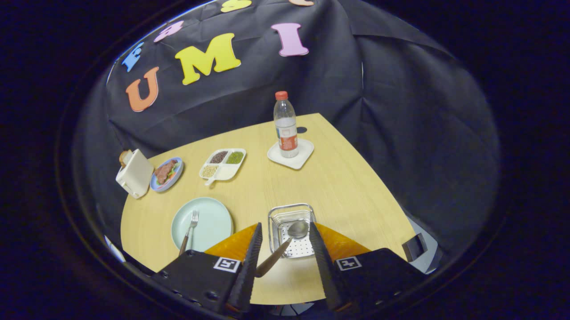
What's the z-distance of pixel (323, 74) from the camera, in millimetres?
approx. 648 mm

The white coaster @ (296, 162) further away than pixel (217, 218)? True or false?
true

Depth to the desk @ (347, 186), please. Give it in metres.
approx. 0.354 m

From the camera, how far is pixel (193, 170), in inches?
approx. 18.9 in

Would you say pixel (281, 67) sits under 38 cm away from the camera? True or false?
false

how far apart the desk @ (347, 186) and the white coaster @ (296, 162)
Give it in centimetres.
approx. 17.4 cm

